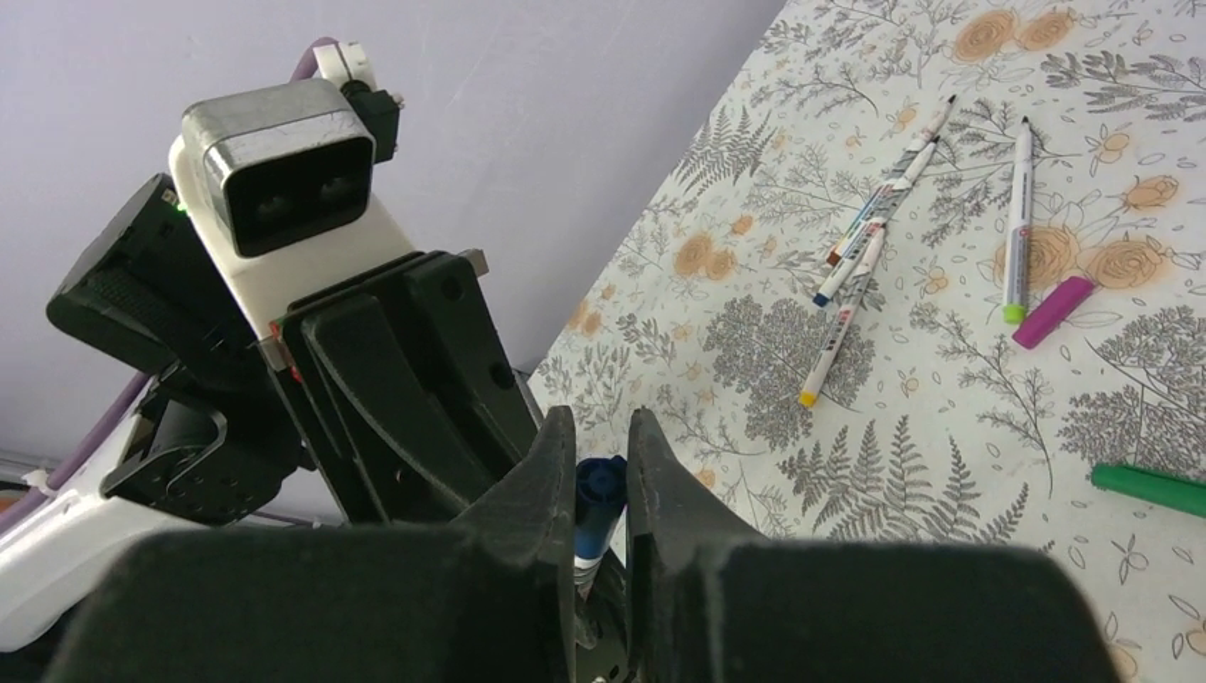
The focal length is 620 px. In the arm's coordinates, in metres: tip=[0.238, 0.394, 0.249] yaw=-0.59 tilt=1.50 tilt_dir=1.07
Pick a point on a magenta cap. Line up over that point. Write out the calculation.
Magenta cap: pixel (1074, 290)
Spot straight below the gripper: (1005, 579)
Offset right in the image ≈ 0.075 m
Offset up in the image ≈ 0.125 m
Image right, in the arm's axes = (cos(yaw), sin(yaw)) = (cos(-0.59), sin(-0.59)) = (0.831, -0.556)
Image up, in the arm's axes = (-sin(yaw), cos(yaw)) = (0.556, 0.831)
Move = offset right · image right + offset up · image up = 0.075 · (0.831, -0.556) + 0.125 · (0.556, 0.831) = (0.132, 0.062) m
Goal = tip + move = (0.238, 0.394) + (0.132, 0.062) = (0.370, 0.456) m
Length of the move = √(0.132² + 0.062²) = 0.146 m
Lined up already (within 0.02 m)? 0.146 ≥ 0.02, so no
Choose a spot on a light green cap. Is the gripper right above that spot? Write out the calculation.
Light green cap: pixel (1016, 312)
Spot straight below the gripper: (1005, 579)
Offset right in the image ≈ 0.049 m
Offset up in the image ≈ 0.127 m
Image right, in the arm's axes = (cos(yaw), sin(yaw)) = (cos(-0.59), sin(-0.59)) = (0.831, -0.556)
Image up, in the arm's axes = (-sin(yaw), cos(yaw)) = (0.556, 0.831)
Move = offset right · image right + offset up · image up = 0.049 · (0.831, -0.556) + 0.127 · (0.556, 0.831) = (0.111, 0.078) m
Goal = tip + move = (0.238, 0.394) + (0.111, 0.078) = (0.349, 0.472) m
Length of the move = √(0.111² + 0.078²) = 0.136 m
Lined up (within 0.02 m)? 0.136 ≥ 0.02, so no
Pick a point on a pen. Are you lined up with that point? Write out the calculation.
Pen: pixel (1023, 148)
Spot straight below the gripper: (1005, 579)
Offset right in the image ≈ 0.084 m
Offset up in the image ≈ 0.226 m
Image right, in the arm's axes = (cos(yaw), sin(yaw)) = (cos(-0.59), sin(-0.59)) = (0.831, -0.556)
Image up, in the arm's axes = (-sin(yaw), cos(yaw)) = (0.556, 0.831)
Move = offset right · image right + offset up · image up = 0.084 · (0.831, -0.556) + 0.226 · (0.556, 0.831) = (0.195, 0.141) m
Goal = tip + move = (0.238, 0.394) + (0.195, 0.141) = (0.433, 0.535) m
Length of the move = √(0.195² + 0.141²) = 0.241 m
Lined up (within 0.02 m)? 0.241 ≥ 0.02, so no
